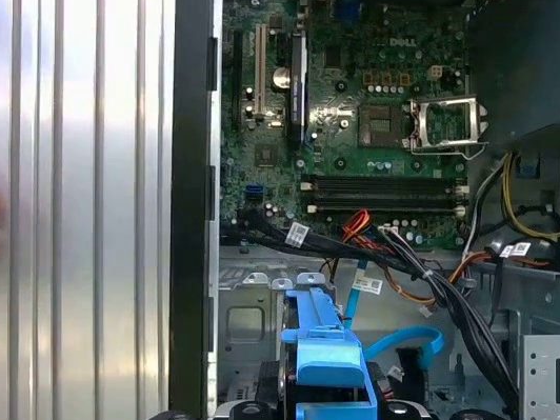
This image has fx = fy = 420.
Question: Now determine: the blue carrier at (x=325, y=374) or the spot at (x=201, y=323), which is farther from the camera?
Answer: The spot at (x=201, y=323).

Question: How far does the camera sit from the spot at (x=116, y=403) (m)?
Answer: 0.400 m.

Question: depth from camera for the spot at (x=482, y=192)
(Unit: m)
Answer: 0.399 m.

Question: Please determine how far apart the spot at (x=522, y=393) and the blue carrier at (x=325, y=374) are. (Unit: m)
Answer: 0.210 m.

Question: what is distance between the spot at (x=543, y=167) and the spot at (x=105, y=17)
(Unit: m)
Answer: 0.463 m.

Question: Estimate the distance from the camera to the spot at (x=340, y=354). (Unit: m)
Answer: 0.120 m.

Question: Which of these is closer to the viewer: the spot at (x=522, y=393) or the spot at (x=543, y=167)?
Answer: The spot at (x=522, y=393).

